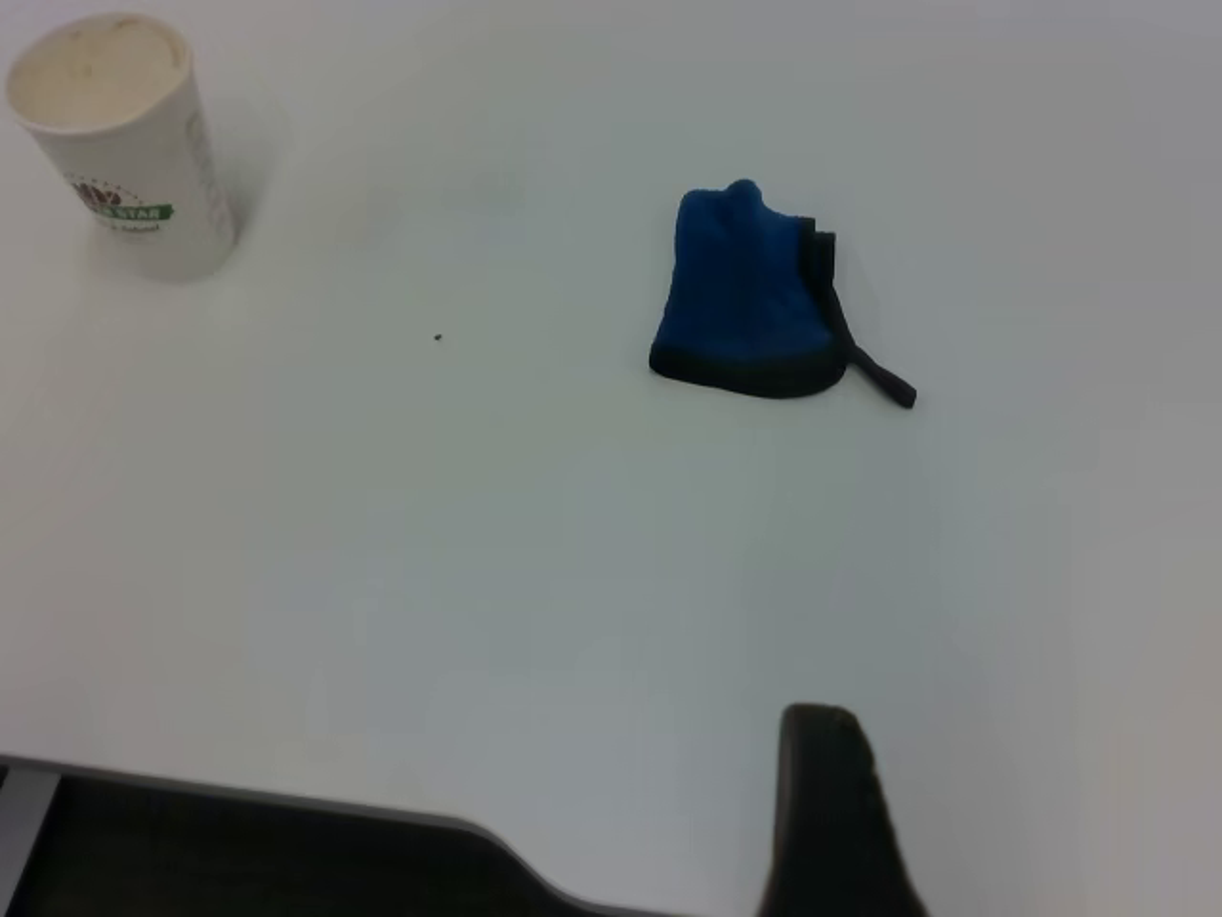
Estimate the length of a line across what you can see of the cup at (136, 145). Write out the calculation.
Actual span ≈ 7.5 cm
Endpoints: (76, 192), (197, 99)
Apparent span = sqrt((197 - 76)^2 + (192 - 99)^2) = 153 px
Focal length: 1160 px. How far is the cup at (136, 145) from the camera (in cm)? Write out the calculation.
Depth = focal length * actual span / apparent span = 1160 * 7.5 / 153 = 56.9 cm
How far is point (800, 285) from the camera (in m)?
0.590
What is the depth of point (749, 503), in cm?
53.7
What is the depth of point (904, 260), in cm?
61.1
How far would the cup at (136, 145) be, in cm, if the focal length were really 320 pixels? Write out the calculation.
Depth = focal length * actual span / apparent span = 320 * 7.5 / 153 = 15.7 cm
